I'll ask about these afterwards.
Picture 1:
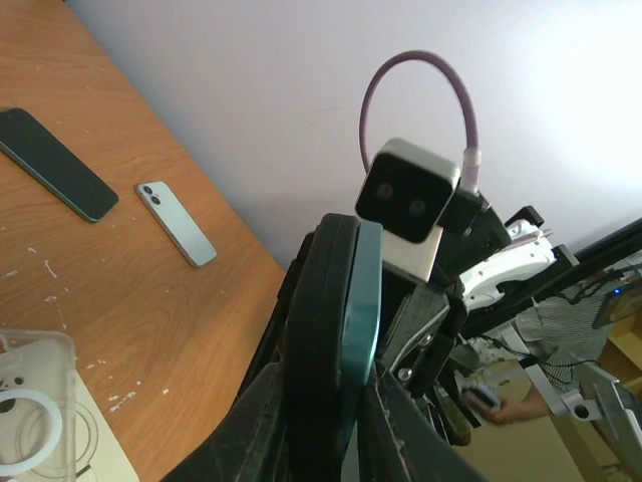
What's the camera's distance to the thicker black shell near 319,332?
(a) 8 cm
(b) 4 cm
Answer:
(a) 8 cm
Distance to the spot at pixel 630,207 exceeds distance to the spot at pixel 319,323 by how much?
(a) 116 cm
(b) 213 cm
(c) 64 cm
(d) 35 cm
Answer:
(c) 64 cm
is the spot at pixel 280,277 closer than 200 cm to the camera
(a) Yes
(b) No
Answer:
(a) Yes
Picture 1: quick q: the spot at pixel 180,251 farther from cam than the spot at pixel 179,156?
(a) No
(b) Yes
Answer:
(a) No
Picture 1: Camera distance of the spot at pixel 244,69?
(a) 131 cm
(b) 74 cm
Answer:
(b) 74 cm
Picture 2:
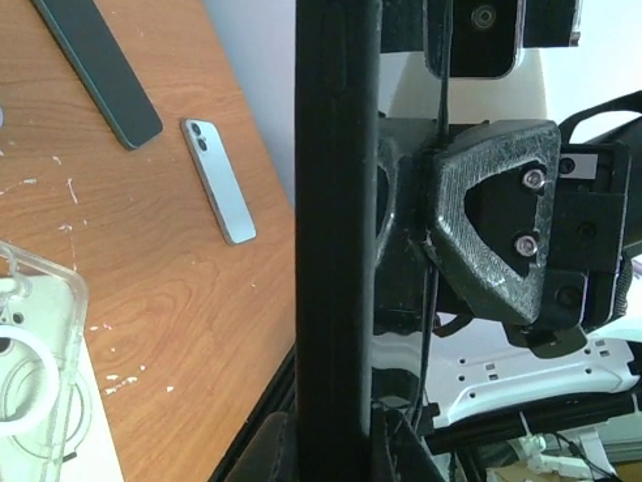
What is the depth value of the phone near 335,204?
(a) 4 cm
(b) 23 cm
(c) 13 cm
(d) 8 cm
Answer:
(d) 8 cm
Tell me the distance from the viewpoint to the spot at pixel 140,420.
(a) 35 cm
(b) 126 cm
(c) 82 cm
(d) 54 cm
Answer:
(a) 35 cm
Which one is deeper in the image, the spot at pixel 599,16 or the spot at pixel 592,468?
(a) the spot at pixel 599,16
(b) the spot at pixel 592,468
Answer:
(b) the spot at pixel 592,468
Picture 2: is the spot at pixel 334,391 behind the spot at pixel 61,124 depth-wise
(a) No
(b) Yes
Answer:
(a) No
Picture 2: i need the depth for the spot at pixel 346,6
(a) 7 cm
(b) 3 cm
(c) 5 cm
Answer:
(a) 7 cm
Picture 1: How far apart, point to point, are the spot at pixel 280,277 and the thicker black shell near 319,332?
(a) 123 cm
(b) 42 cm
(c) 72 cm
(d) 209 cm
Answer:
(c) 72 cm
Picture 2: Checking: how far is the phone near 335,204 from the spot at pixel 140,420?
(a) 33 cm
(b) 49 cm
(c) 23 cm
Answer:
(a) 33 cm
